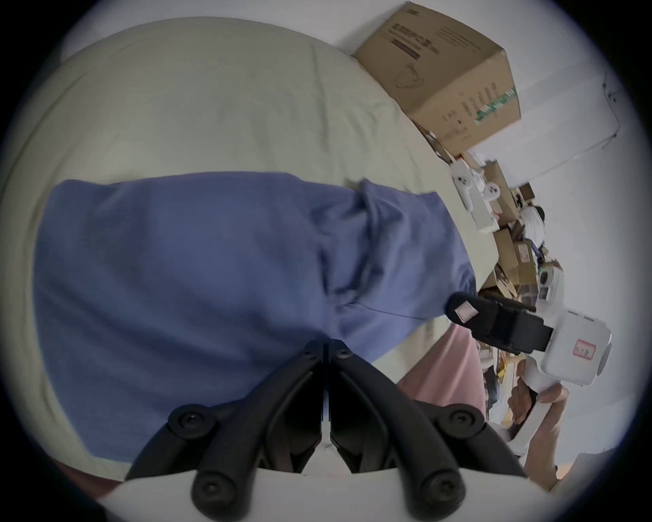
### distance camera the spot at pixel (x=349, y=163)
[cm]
19.9

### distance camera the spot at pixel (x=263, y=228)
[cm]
11.6

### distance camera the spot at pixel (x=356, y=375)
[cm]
7.1

